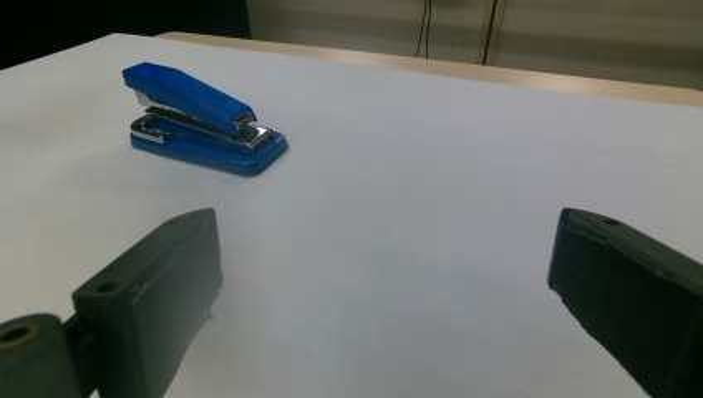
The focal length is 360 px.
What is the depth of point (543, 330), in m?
0.157
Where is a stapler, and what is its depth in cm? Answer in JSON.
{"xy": [198, 128], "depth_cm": 27.0}
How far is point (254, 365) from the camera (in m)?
0.153
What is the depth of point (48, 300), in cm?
18.4
